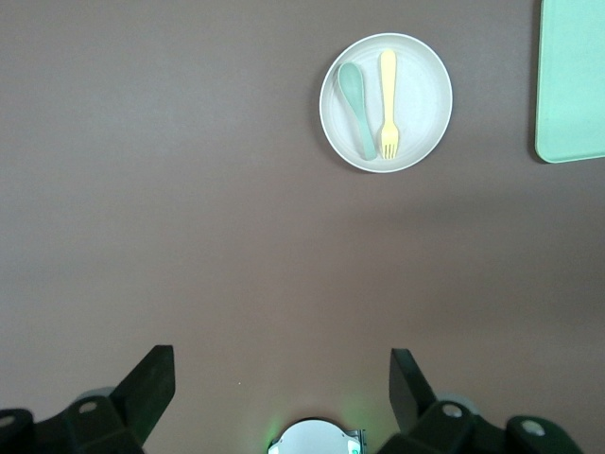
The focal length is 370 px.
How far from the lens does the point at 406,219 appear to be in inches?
24.39

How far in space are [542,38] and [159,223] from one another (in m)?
0.664

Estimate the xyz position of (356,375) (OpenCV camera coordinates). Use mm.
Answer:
(99, 279, 704)

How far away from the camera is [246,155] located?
58.9cm

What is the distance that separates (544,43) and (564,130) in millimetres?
136

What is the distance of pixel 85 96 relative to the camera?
56.3 cm

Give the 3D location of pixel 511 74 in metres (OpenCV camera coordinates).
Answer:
(0.317, -0.240, 0.557)

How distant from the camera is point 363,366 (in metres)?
0.698

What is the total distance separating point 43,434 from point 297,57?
0.554 meters

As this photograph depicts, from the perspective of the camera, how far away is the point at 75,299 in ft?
2.159

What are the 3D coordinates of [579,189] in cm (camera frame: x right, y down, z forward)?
(45.8, -6.9, 60.5)

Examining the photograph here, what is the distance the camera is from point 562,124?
0.574m

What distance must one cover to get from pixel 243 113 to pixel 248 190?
4.76 inches

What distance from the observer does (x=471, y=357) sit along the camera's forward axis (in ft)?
2.274

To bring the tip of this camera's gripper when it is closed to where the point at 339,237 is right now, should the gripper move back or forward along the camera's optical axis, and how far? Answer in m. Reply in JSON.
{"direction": "forward", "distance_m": 0.464}

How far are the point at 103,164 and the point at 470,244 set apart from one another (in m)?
0.629

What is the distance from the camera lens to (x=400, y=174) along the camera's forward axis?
1.967 ft

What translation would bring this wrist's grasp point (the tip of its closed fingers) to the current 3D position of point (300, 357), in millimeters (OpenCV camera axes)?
(0, 176, 527)

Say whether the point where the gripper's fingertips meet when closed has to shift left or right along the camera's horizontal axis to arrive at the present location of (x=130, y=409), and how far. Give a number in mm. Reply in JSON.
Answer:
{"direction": "left", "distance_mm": 46}

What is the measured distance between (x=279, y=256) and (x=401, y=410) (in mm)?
511

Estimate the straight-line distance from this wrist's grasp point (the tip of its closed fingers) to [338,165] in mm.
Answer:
467

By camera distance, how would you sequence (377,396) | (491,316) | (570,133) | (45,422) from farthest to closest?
(377,396)
(491,316)
(570,133)
(45,422)

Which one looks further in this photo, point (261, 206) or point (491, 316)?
point (491, 316)

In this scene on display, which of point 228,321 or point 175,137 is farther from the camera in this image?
point 228,321

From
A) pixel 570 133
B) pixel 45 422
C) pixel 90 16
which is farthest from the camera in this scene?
pixel 570 133

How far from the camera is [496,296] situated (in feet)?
2.159

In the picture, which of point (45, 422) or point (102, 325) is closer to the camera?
point (45, 422)
